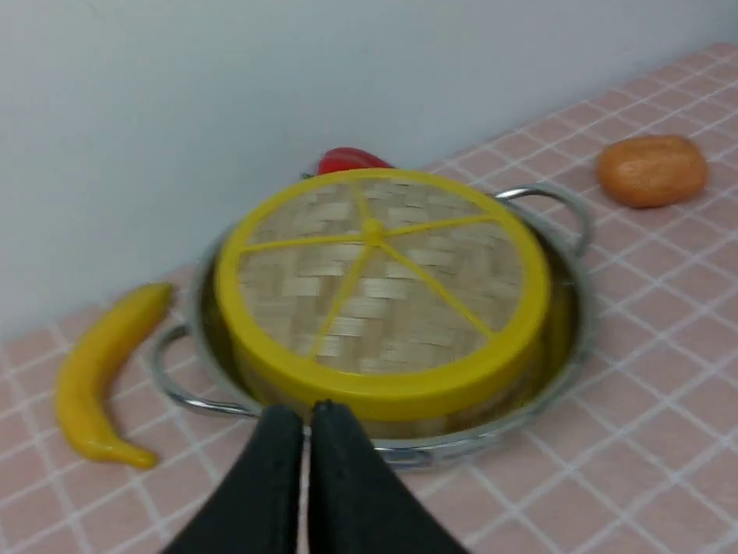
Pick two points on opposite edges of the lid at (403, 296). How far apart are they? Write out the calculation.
Actual size: about 20.5 cm
Opposite edges: (221, 253), (539, 328)
Size in pixels = sqrt((539 - 221)^2 + (328 - 253)^2) = 327 px
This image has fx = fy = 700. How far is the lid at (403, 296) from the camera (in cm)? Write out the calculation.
Distance = focal length * actual size / size in pixels = 700 * 20.5 / 327 = 43.9 cm
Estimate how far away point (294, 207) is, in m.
0.495
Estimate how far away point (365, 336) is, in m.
0.409
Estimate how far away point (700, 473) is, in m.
0.426
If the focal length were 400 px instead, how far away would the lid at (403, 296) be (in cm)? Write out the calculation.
Distance = focal length * actual size / size in pixels = 400 * 20.5 / 327 = 25.1 cm
